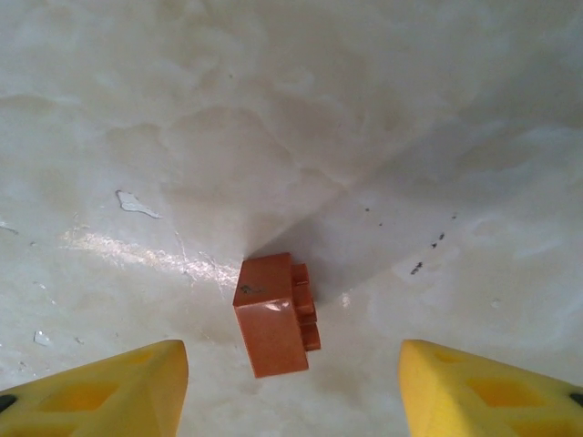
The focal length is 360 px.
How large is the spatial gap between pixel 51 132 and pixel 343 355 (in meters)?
0.145

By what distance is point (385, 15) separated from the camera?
4.46 inches

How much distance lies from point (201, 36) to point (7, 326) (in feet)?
0.471

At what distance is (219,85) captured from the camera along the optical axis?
0.120 metres

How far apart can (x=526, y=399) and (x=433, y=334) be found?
0.305 feet

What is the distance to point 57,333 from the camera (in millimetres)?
153

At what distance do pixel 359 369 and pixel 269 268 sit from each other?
0.071 metres

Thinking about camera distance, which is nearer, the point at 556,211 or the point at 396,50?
the point at 396,50

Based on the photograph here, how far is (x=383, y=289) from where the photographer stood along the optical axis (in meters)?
0.148

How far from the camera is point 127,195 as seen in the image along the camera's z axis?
0.434 feet

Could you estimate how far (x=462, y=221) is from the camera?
0.454 ft

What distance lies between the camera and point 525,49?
0.117 metres

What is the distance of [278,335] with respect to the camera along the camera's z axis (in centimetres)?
11.7

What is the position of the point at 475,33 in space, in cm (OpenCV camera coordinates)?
(6.0, -6.2, 11.6)

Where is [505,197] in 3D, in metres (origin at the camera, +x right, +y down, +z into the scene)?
(0.081, -0.010, 0.135)

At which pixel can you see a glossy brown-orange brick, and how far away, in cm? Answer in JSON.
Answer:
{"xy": [271, 314], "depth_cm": 11.3}
